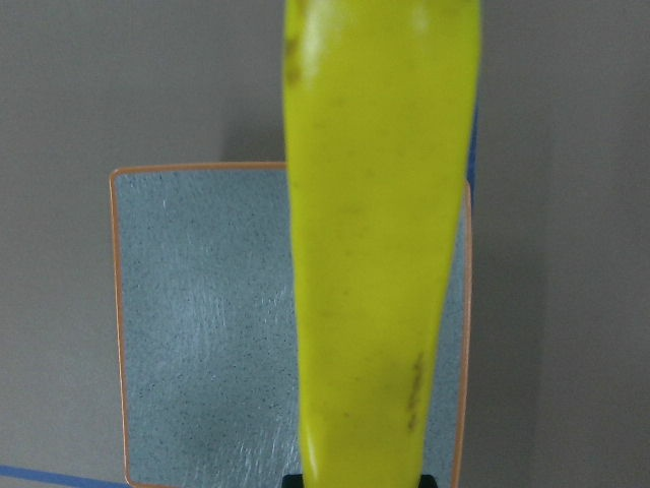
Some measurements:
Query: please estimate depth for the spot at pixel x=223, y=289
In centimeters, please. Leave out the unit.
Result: 28.1
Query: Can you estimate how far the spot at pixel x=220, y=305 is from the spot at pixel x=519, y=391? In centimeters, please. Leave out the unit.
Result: 20.7
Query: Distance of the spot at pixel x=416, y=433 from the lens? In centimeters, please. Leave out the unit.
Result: 15.0
